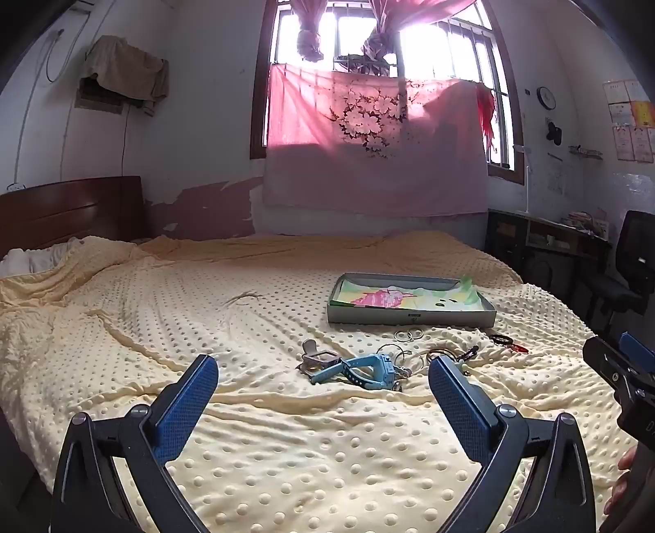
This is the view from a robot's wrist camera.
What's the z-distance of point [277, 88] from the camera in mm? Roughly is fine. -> I'd estimate 1175 mm.
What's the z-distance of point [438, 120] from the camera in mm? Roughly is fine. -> I'd estimate 1143 mm.
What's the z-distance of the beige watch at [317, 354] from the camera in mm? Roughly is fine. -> I'd estimate 353 mm.
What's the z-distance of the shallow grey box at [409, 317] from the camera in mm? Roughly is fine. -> I'd estimate 445 mm.
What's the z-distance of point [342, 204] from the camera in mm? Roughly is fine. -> I'd estimate 1360 mm.
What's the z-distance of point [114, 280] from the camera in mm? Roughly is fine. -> I'd estimate 627 mm.
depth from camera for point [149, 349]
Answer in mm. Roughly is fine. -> About 344 mm from the camera.
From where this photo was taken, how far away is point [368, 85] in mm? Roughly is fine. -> Close to 1128 mm.
